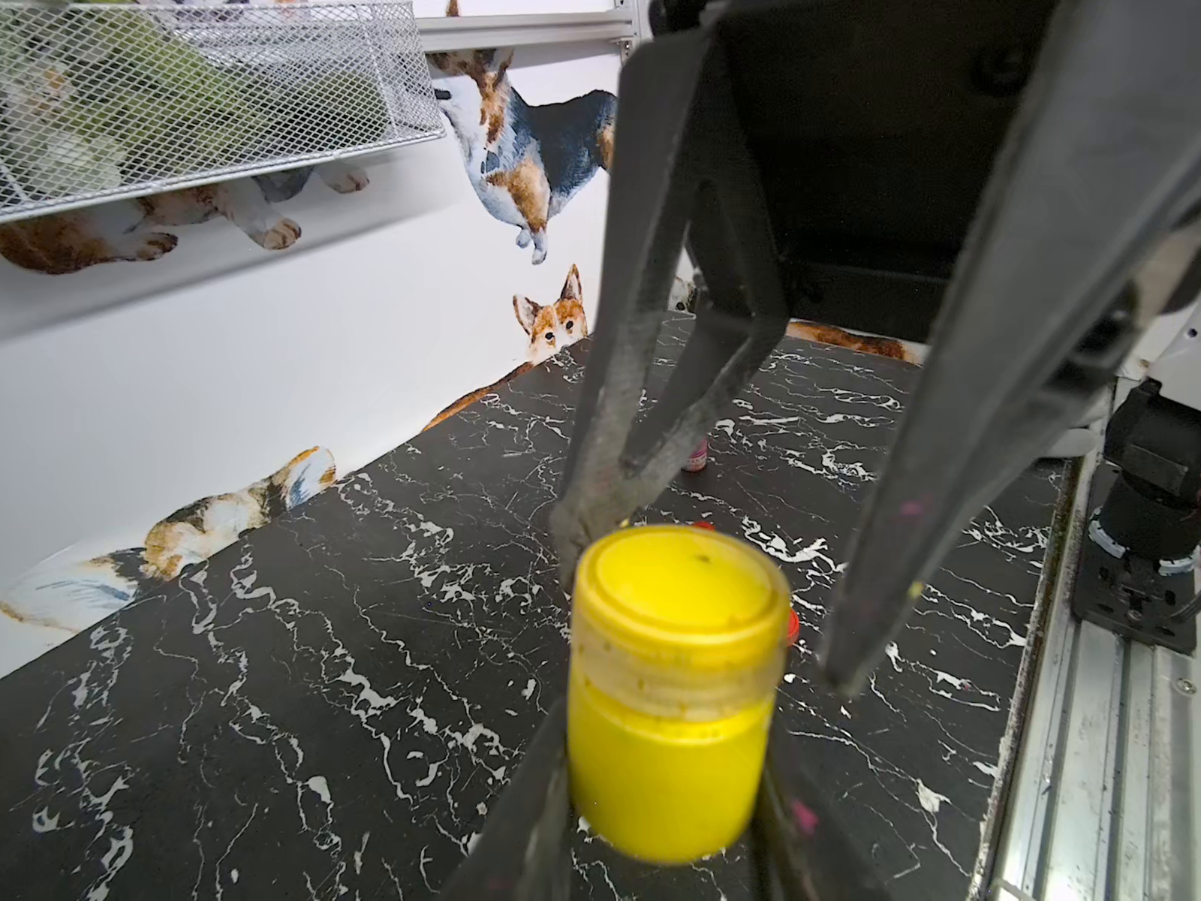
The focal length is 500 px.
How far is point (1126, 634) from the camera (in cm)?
37.7
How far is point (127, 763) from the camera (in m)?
0.369
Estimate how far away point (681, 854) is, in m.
0.071
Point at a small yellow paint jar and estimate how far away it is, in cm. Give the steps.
Pixel: (683, 598)
Edges: (569, 685), (773, 704)
Apparent size = √((773 − 569)² + (704 − 685)²) = 205 px
Actual size ≈ 2.9 cm
Depth = focal length × actual size ÷ apparent size = 500 × 2.9 ÷ 205 = 7.1 cm
